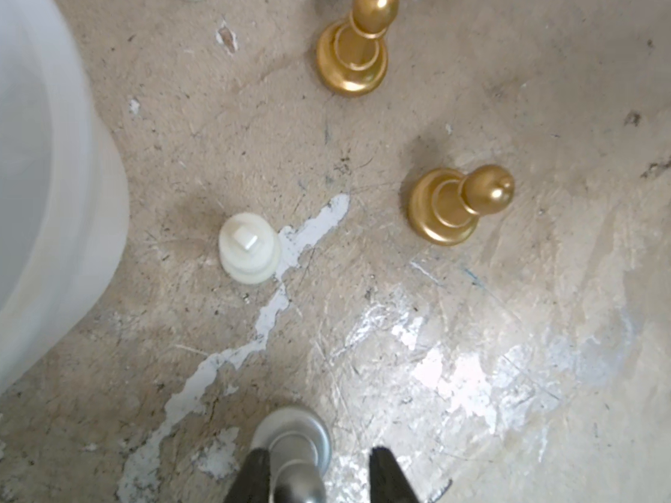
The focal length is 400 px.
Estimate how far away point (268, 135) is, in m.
0.14
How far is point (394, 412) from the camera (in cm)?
13.8
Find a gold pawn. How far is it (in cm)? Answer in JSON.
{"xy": [350, 45], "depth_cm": 12.9}
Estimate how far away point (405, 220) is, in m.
0.14
